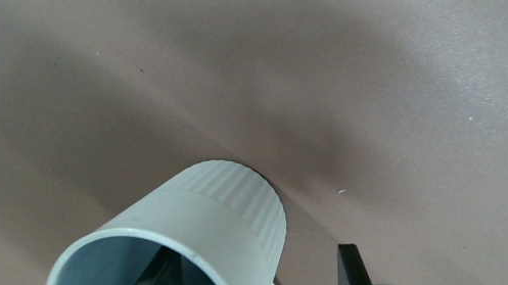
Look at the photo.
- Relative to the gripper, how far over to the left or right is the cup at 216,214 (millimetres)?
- left: 18 millimetres
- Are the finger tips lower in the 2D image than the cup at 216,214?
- yes
